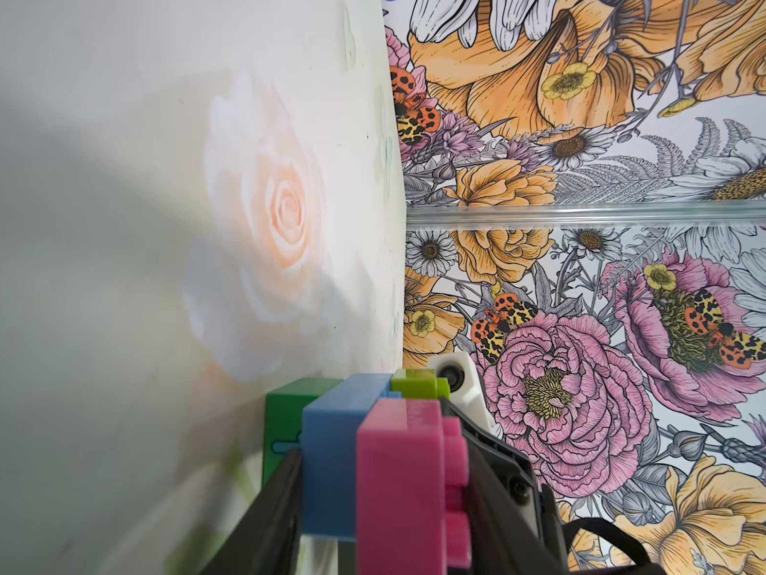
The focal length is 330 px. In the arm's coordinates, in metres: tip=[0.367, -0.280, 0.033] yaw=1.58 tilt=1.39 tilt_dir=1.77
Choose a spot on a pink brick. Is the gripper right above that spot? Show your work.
Pink brick: at (402, 485)
Spot straight below the gripper: (277, 450)
Gap right in the picture ~ -0.024 m (measured in the arm's xy plane; from this camera angle, the point appears right of the landing spot)
Gap up in the picture ~ 0.020 m (measured in the arm's xy plane; from this camera angle, the point appears below the landing spot)
Picture right, in the arm's axes = (cos(yaw), sin(yaw)) = (cos(1.58), sin(1.58)) = (-0.009, 1.000)
Picture up, in the arm's axes = (-sin(yaw), cos(yaw)) = (-1.000, -0.009)
Move = gap right * picture right + gap up * picture up = -0.024 * (-0.009, 1.000) + 0.020 * (-1.000, -0.009) = (-0.020, -0.024) m
New position = tip + move = (0.367, -0.280) + (-0.020, -0.024) = (0.347, -0.304) m
Distance to move = sqrt((-0.020)**2 + (-0.024)**2) = 0.031 m
Lined up (within 0.02 m)? 0.031 >= 0.02, so no
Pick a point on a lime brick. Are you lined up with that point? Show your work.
Lime brick: at (414, 381)
Spot straight below the gripper: (277, 450)
Gap right in the picture ~ 0.052 m
Gap up in the picture ~ -0.004 m
Picture right, in the arm's axes = (cos(yaw), sin(yaw)) = (cos(1.58), sin(1.58)) = (-0.009, 1.000)
Picture up, in the arm's axes = (-sin(yaw), cos(yaw)) = (-1.000, -0.009)
Move = gap right * picture right + gap up * picture up = 0.052 * (-0.009, 1.000) + (-0.004) * (-1.000, -0.009) = (0.004, 0.052) m
New position = tip + move = (0.367, -0.280) + (0.004, 0.052) = (0.371, -0.228) m
Distance to move = sqrt(0.004**2 + 0.052**2) = 0.052 m
Lined up (within 0.02 m)? 0.052 >= 0.02, so no
